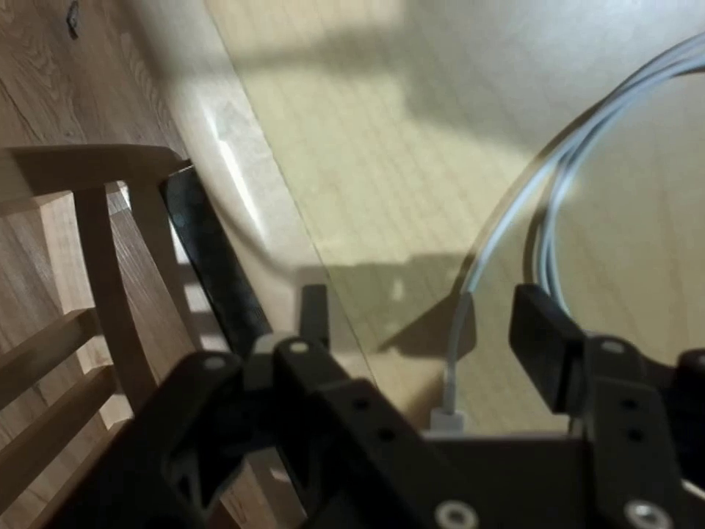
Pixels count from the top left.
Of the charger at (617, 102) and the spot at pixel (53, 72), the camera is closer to the charger at (617, 102).
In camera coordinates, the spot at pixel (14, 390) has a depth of 0.298 metres.
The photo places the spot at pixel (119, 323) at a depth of 0.407 metres.
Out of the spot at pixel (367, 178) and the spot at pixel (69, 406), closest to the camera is the spot at pixel (367, 178).
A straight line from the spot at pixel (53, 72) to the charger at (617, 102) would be 0.920 metres long.
